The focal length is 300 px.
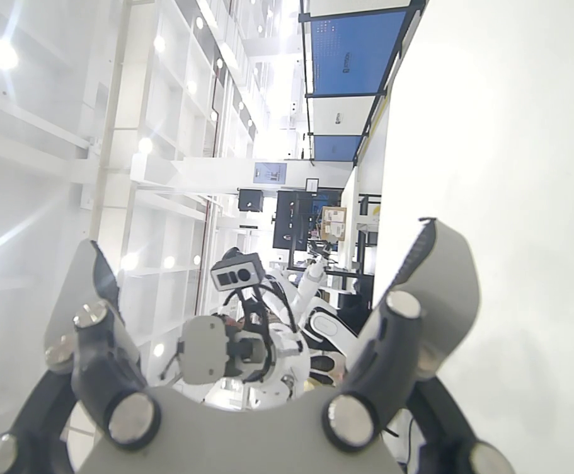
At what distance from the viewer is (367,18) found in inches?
102.13

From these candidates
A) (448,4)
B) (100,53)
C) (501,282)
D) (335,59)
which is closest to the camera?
(501,282)

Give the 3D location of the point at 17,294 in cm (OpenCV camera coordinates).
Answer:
(-477.8, 102.3, 441.4)

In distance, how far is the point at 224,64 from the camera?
8.110 m

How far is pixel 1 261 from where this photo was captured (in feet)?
13.753

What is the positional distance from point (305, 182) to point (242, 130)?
3915 mm

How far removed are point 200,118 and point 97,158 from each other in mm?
3211

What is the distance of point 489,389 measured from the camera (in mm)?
252

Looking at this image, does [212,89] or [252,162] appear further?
[212,89]

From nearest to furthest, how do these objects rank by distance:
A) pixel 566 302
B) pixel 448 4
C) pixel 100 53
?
pixel 566 302, pixel 448 4, pixel 100 53

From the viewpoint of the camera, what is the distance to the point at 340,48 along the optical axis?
2926mm

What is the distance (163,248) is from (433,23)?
780.3cm

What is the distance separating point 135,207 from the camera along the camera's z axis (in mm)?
6370

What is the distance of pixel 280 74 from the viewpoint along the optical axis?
7820 millimetres

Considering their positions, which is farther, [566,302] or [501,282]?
[501,282]

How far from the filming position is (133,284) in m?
6.532

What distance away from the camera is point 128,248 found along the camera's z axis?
5.906 m

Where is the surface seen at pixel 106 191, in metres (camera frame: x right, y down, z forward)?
(-4.021, -1.043, 5.776)

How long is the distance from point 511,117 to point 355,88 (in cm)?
373.8

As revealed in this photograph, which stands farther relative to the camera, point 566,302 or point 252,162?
point 252,162

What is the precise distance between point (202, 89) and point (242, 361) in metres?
9.106

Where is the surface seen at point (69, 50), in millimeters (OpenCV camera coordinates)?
(-4450, -3857, 5047)

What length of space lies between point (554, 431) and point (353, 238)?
1469 mm
